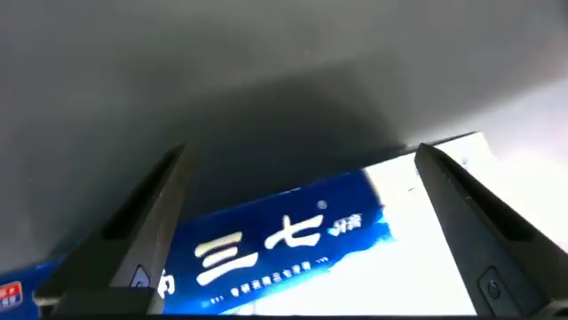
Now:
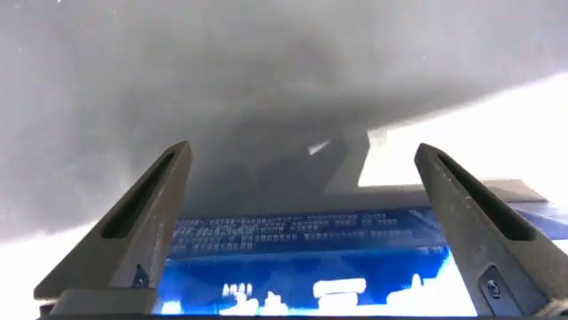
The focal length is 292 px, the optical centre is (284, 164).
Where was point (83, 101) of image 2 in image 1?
out of view
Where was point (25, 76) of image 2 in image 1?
out of view
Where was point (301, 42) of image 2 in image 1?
[202, 124]
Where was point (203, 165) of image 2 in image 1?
hidden
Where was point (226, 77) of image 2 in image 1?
[131, 160]
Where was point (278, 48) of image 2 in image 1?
[180, 130]
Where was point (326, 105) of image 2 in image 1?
[229, 178]
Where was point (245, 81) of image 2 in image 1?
[150, 162]
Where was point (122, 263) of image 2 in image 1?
on the gripper
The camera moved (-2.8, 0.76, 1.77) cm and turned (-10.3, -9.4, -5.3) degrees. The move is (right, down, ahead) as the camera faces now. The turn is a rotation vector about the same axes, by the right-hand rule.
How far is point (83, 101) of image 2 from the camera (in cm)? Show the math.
Match in image 1: out of view, so can't triangulate
Estimated depth ≈ 16.7 cm
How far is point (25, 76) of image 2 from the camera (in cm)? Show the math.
Match in image 1: out of view, so can't triangulate
Estimated depth ≈ 16.7 cm
